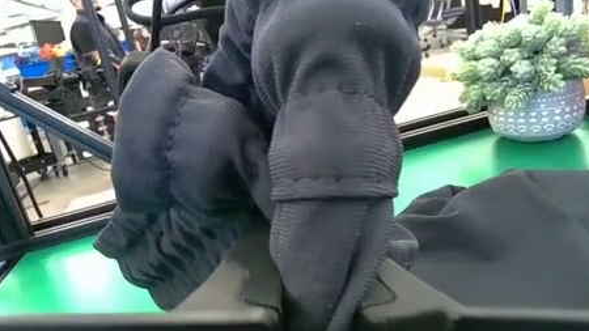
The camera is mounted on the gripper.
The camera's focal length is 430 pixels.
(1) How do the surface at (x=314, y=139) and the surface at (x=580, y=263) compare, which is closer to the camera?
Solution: The surface at (x=314, y=139), it seems.
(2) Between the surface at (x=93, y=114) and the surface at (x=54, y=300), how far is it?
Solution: Around 61.4 inches.
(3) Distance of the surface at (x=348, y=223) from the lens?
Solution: About 2.9 inches.
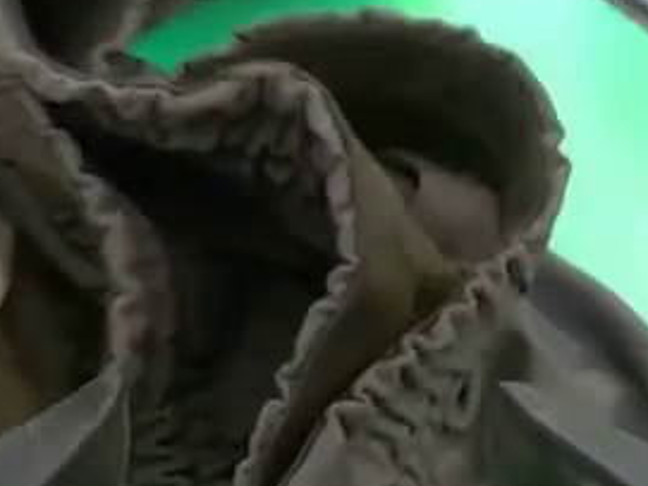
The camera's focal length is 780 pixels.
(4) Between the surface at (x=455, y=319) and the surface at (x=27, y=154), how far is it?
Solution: Around 3.3 inches.
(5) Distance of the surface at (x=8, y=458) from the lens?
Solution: About 3.0 inches.
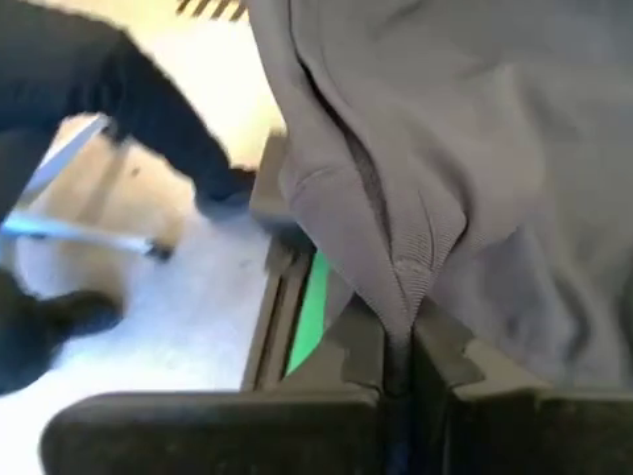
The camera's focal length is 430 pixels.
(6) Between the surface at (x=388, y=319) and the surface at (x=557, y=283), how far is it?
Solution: Around 6.5 inches.
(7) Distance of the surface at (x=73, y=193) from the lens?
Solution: About 45.9 inches.
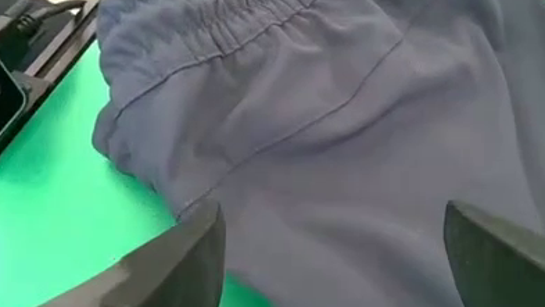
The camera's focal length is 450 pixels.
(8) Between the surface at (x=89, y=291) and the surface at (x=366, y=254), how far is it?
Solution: Around 5.3 inches.
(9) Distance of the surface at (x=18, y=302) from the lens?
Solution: About 7.9 inches.
